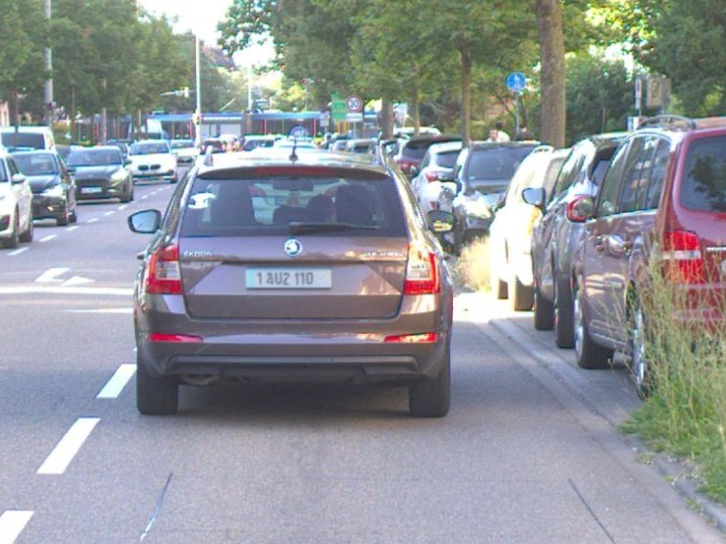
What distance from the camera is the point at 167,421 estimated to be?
1775 cm

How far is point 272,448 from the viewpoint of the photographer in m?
16.5

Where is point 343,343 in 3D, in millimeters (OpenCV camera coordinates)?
(-99, 362, 16811)

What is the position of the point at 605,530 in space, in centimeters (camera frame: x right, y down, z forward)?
(97, 103, 1330)

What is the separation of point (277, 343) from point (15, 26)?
6302cm

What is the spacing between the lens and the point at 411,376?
1697 cm

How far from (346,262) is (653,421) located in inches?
74.4

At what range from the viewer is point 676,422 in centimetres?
1710

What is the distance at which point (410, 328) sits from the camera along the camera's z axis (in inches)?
668

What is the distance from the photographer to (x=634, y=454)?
16.5m

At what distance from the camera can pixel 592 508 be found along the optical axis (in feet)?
46.4

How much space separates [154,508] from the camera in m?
13.8

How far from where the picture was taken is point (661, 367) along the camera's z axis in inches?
757

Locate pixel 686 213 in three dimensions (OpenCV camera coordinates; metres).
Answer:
(1.85, -0.33, 18.91)
